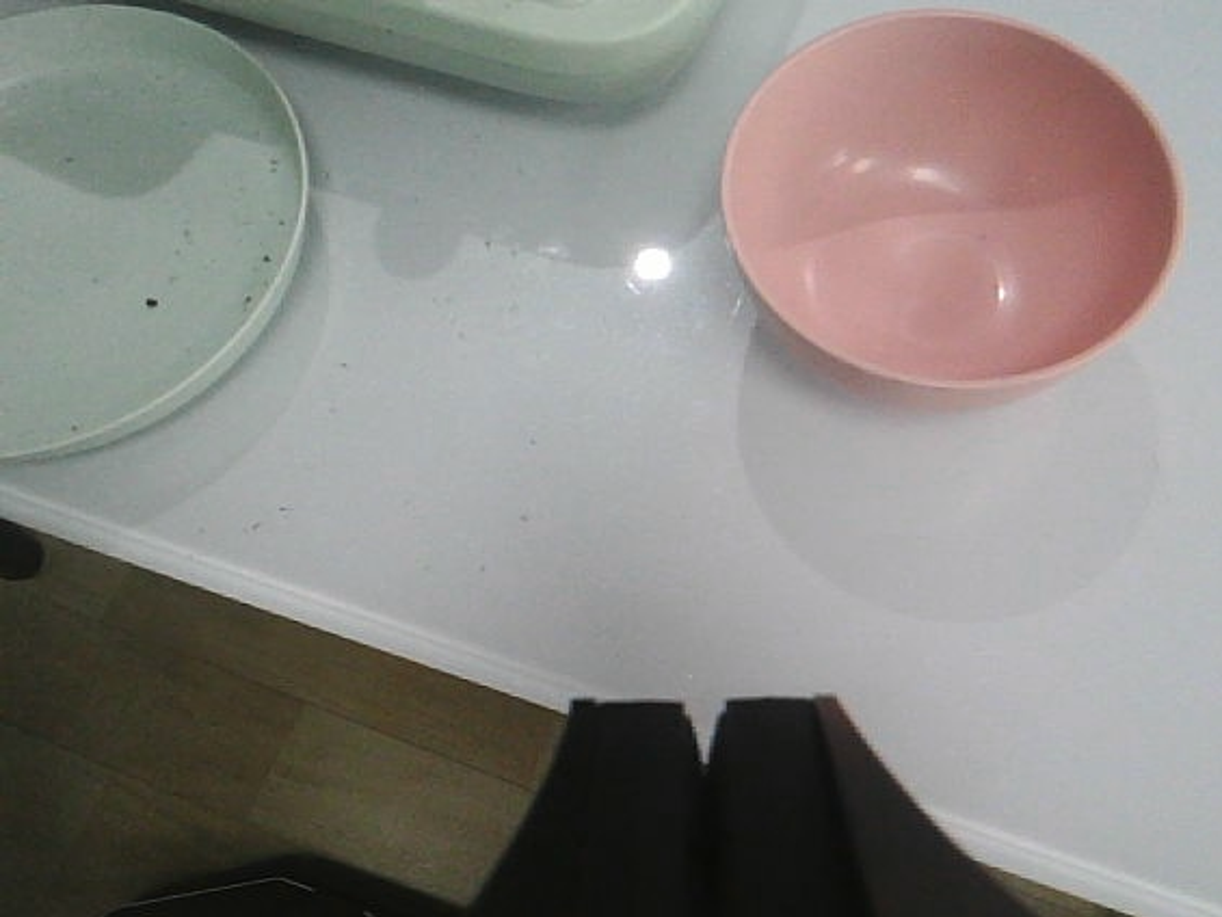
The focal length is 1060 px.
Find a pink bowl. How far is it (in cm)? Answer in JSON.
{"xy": [948, 193], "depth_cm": 36.3}
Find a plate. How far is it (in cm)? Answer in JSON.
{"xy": [152, 141], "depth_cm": 39.6}
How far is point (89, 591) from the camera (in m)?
1.19
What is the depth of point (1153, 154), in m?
0.33
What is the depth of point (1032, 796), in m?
0.31
